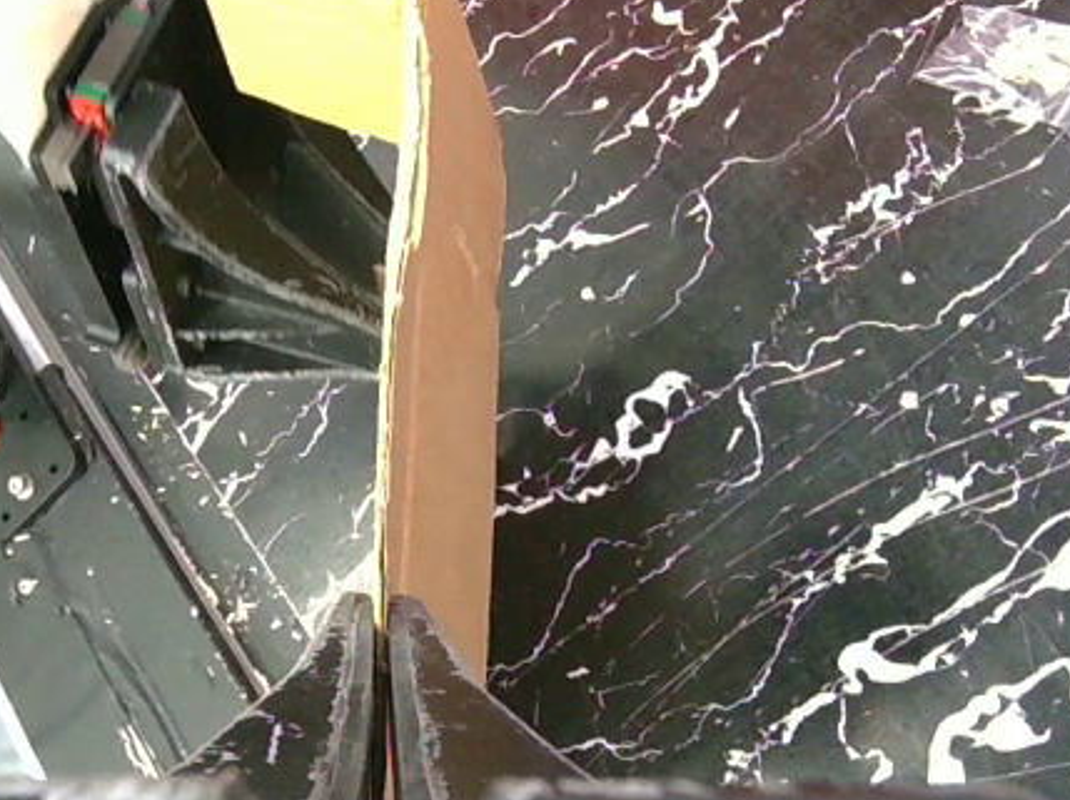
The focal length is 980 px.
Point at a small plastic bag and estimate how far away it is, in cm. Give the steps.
Location: (1026, 71)
Edge pixels: (1013, 122), (1036, 17)
Apparent size = sqrt((1036 - 1013)^2 + (122 - 17)^2) = 107 px
Physical size ≈ 4.1 cm
Depth = focal length * physical size / apparent size = 980 * 4.1 / 107 = 37.6 cm
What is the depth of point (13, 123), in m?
0.206
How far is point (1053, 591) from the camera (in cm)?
34.1
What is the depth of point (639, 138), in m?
0.432
